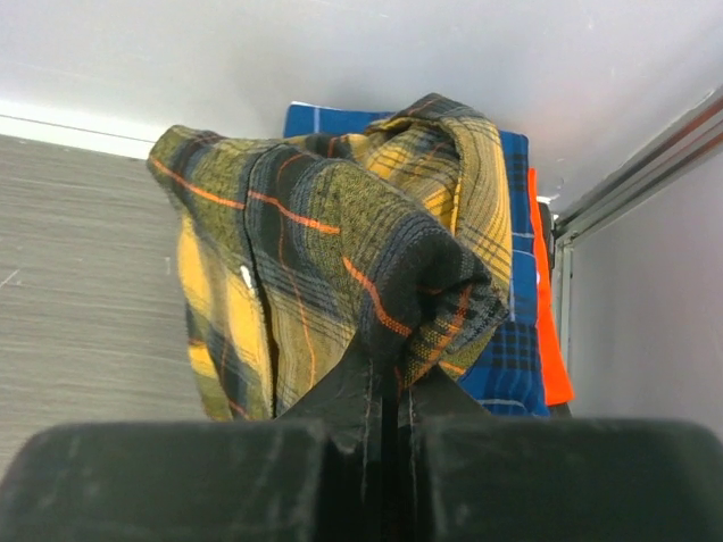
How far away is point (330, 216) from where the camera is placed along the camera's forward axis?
0.436ft

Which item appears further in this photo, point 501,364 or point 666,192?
point 666,192

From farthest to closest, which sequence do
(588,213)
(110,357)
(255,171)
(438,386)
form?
1. (588,213)
2. (110,357)
3. (255,171)
4. (438,386)

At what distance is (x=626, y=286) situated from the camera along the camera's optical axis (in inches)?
18.79

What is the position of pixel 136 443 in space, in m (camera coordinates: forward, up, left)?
(0.035, -0.012, 0.015)

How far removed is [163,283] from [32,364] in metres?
0.135

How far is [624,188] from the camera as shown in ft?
1.524

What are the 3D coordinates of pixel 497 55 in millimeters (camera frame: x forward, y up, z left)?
(355, 159, -100)

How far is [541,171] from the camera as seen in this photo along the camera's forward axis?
0.505m

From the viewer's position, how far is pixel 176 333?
1.649ft

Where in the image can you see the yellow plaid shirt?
(304, 271)

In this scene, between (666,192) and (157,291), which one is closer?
(666,192)

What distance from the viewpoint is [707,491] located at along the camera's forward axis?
29 mm

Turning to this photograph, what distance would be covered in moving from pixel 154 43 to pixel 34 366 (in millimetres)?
316

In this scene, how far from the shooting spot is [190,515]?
31 millimetres

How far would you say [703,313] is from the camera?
366mm

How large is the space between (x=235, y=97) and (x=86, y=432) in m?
0.467

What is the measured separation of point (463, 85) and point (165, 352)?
1.223 feet
